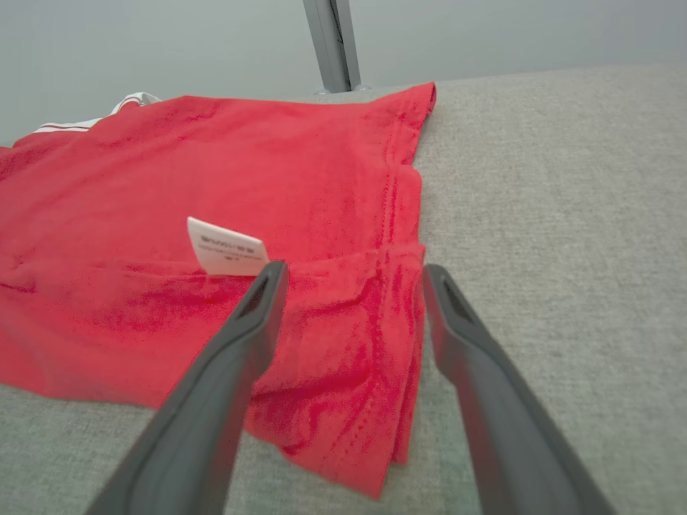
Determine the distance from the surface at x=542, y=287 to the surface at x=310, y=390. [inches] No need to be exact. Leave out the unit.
4

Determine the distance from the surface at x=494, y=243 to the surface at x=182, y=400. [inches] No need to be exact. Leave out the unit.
5

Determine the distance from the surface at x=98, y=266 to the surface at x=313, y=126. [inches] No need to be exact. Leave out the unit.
6

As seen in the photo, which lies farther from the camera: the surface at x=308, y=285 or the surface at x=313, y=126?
surface at x=313, y=126

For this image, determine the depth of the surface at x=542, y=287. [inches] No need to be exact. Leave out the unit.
5

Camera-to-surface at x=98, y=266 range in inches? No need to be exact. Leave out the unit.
7

